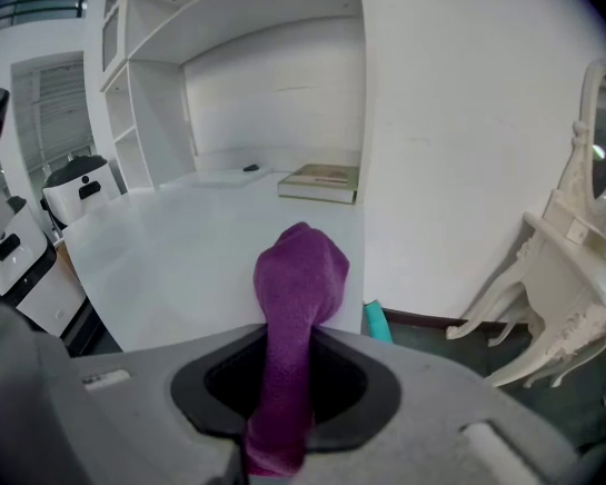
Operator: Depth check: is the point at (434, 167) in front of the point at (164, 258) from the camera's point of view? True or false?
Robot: false
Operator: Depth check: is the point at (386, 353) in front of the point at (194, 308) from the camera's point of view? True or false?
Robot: true
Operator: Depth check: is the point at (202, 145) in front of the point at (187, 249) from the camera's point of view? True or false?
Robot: false
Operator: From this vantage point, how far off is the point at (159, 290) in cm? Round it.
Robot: 14 cm
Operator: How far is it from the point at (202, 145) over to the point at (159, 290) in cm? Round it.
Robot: 71 cm
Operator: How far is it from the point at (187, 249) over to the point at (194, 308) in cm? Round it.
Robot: 11 cm
